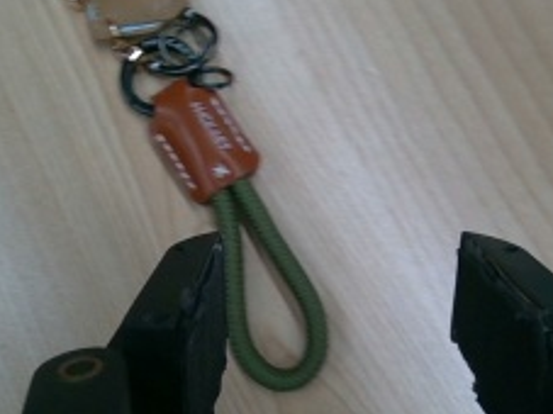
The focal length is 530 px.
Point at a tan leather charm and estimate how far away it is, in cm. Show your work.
Location: (200, 142)
Opposite edges: (166, 89), (230, 184)
Size in pixels = sqrt((230 - 166)^2 + (184 - 89)^2) = 115 px
Actual size ≈ 3.8 cm
Depth = focal length * actual size / size in pixels = 530 * 3.8 / 115 = 17.5 cm
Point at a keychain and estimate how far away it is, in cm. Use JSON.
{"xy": [162, 37], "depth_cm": 17.6}
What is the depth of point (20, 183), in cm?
17.4
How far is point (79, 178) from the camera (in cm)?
17.5
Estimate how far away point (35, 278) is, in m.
0.17
